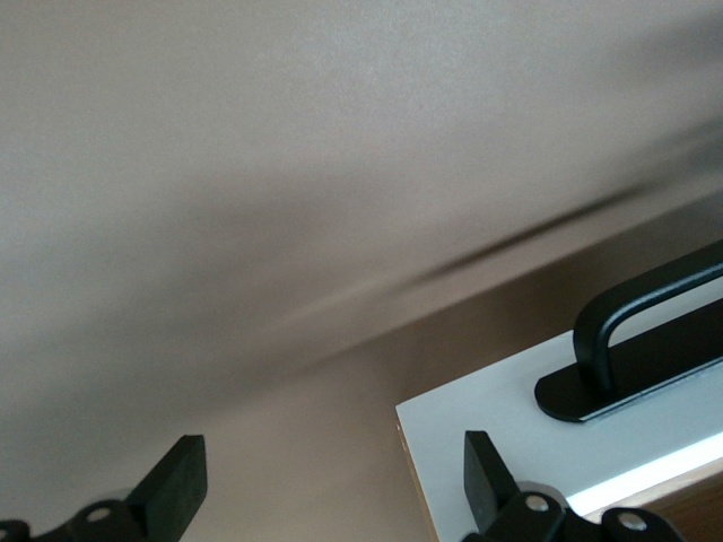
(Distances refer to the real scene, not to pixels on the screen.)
<question>The spot at x=586, y=267 to the spot at x=687, y=223, how far? Tell me briefly.</question>
<answer>3.2 inches or so.</answer>
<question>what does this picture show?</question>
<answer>a close view of a white panel with a black handle on it, next to a shiny greyish-beige surface, with dark gripper fingers at the bottom edge.</answer>
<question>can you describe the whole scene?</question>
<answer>a smooth, glossy grey-beige surface with blurry shadows and reflections fills most of the view. at the lower right there's a white panel with a black handle mounted on it, and a bit of brown surface shows in the corner. two black gripper fingers with round metal fasteners poke in from the bottom.</answer>
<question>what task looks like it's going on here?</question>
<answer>the gripper may be moving in to grab the black handle, though it isn't holding it yet.</answer>
<question>The spot at x=34, y=211 to the spot at x=281, y=299, how far? Tell me briefly.</question>
<answer>Best guess: 6.0 inches.</answer>
<question>The handle near x=594, y=337 to the spot at x=186, y=510, how far? Answer in a sentence.</question>
<answer>I get 6.2 inches.</answer>
<question>For this image, determine the depth of the handle near x=594, y=337. Answer in a sentence.</question>
<answer>That's 6.7 inches.</answer>
